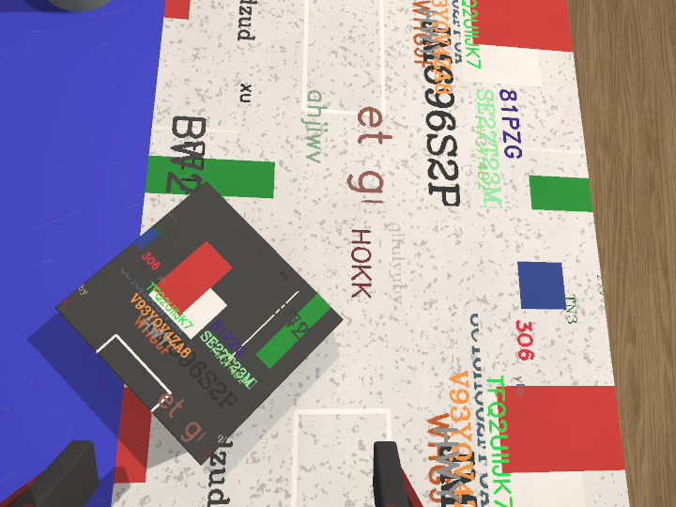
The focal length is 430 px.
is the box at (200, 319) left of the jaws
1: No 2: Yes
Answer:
2
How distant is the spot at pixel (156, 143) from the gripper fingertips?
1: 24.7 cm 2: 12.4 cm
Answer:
1
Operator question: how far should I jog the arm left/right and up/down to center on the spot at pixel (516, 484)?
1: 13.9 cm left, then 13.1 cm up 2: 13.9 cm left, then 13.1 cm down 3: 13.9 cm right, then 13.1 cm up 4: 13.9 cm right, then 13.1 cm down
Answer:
4
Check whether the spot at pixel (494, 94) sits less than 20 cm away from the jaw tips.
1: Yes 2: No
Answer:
2
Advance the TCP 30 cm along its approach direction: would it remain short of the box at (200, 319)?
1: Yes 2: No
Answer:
2
